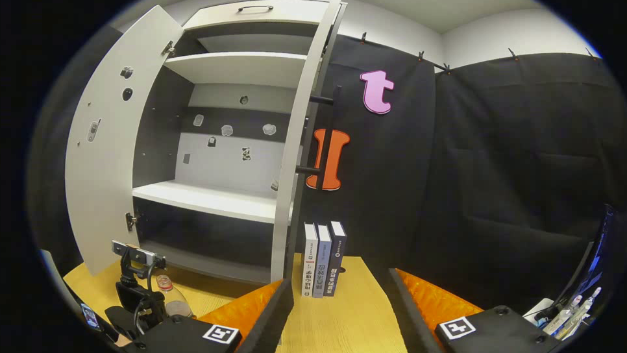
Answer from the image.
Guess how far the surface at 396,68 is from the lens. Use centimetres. 96.2 cm.
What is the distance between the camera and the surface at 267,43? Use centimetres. 60.5 cm.
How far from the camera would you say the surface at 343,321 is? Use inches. 18.2 in.
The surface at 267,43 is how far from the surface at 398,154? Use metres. 0.840 m.
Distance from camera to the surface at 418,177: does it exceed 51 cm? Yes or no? Yes.
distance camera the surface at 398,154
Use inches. 38.3 in.
